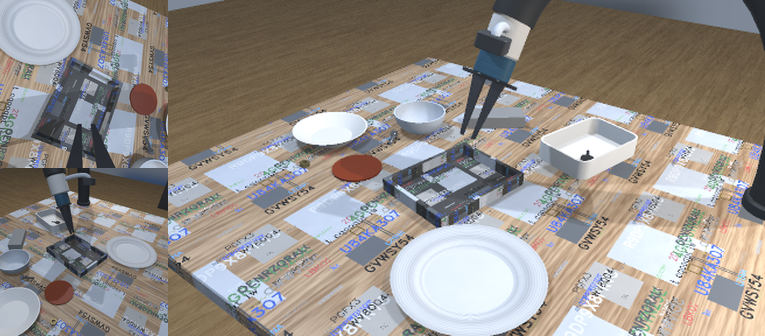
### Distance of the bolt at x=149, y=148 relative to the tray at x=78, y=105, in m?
About 0.222 m, straight-line.

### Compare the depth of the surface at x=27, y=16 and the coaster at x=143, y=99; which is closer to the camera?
The surface at x=27, y=16 sits closer.

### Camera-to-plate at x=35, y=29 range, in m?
0.258 m from the camera.

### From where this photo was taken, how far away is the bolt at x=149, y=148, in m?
0.279 m, roughly.

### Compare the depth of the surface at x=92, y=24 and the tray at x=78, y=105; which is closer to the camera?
The nearer one is the tray at x=78, y=105.

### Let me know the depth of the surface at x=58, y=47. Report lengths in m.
I'd say 0.262 m.

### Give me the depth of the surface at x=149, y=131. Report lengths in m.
That's 0.299 m.

